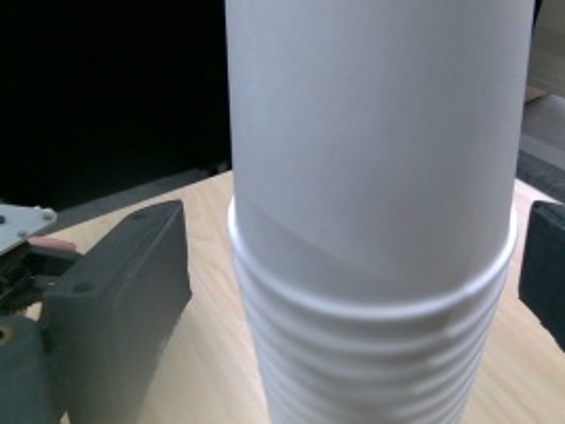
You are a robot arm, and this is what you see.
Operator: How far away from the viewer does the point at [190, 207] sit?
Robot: About 539 mm from the camera.
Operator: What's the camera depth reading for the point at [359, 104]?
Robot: It's about 90 mm away.
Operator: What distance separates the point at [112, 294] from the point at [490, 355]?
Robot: It comes to 353 mm.
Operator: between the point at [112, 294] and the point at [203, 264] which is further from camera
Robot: The point at [203, 264], I'd say.
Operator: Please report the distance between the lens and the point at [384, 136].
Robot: Somewhere near 93 mm.
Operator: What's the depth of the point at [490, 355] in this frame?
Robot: 351 mm from the camera.
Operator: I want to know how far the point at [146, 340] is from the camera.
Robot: Its depth is about 80 mm.
